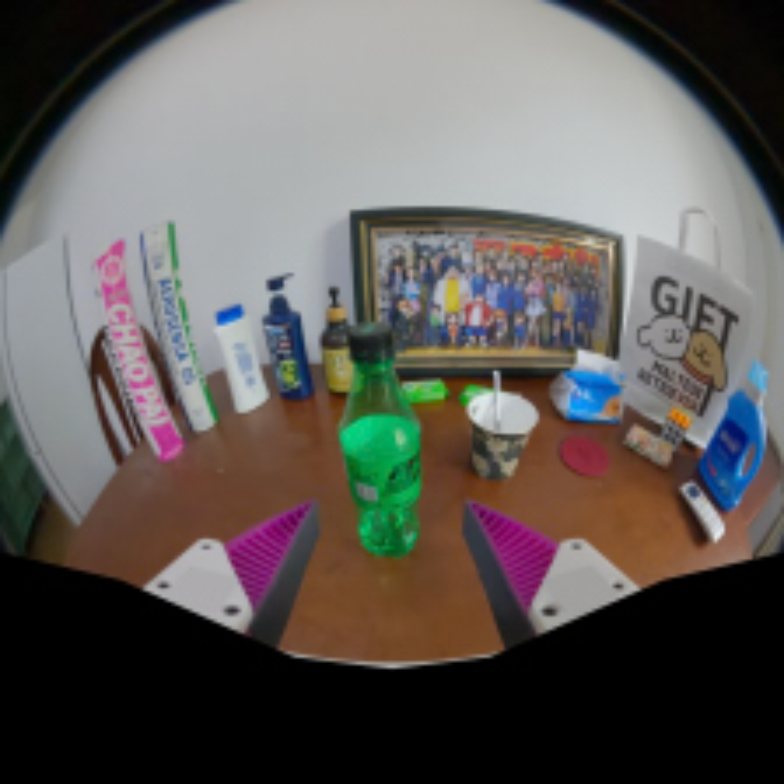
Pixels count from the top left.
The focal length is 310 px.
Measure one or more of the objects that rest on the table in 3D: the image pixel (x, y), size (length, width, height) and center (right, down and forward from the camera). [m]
- green plastic bottle: [379, 432]; [0.057, 0.034, 0.246]; [-0.006, 0.073, 0.248] m

